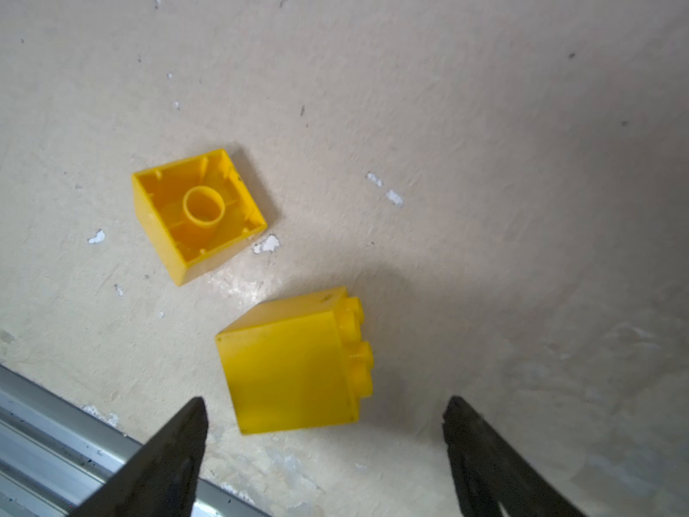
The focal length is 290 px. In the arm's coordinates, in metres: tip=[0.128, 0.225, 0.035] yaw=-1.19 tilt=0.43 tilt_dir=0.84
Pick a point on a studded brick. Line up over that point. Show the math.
Studded brick: pixel (293, 362)
Spot straight below the gripper: (323, 421)
Gap right in the picture ≈ -0.006 m
Gap up in the picture ≈ 0.022 m
Picture right, in the arm's axes = (cos(yaw), sin(yaw)) = (cos(-1.19), sin(-1.19)) = (0.372, -0.928)
Picture up, in the arm's axes = (-sin(yaw), cos(yaw)) = (0.928, 0.372)
Move = gap right · picture right + gap up · picture up = -0.006 · (0.372, -0.928) + 0.022 · (0.928, 0.372) = (0.018, 0.014) m
Goal = tip + move = (0.128, 0.225) + (0.018, 0.014) = (0.146, 0.239) m
Distance to move = √(0.018² + 0.014²) = 0.023 m
Lined up already (within 0.02 m)? 0.023 ≥ 0.02, so no
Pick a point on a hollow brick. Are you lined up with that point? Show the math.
Hollow brick: pixel (200, 214)
Spot straight below the gripper: (323, 421)
Gap right in the picture ≈ -0.043 m
Gap up in the picture ≈ 0.063 m
Picture right, in the arm's axes = (cos(yaw), sin(yaw)) = (cos(-1.19), sin(-1.19)) = (0.372, -0.928)
Picture up, in the arm's axes = (-sin(yaw), cos(yaw)) = (0.928, 0.372)
Move = gap right · picture right + gap up · picture up = -0.043 · (0.372, -0.928) + 0.063 · (0.928, 0.372) = (0.042, 0.063) m
Goal = tip + move = (0.128, 0.225) + (0.042, 0.063) = (0.170, 0.288) m
Distance to move = √(0.042² + 0.063²) = 0.076 m
Lined up (within 0.02 m)? 0.076 ≥ 0.02, so no
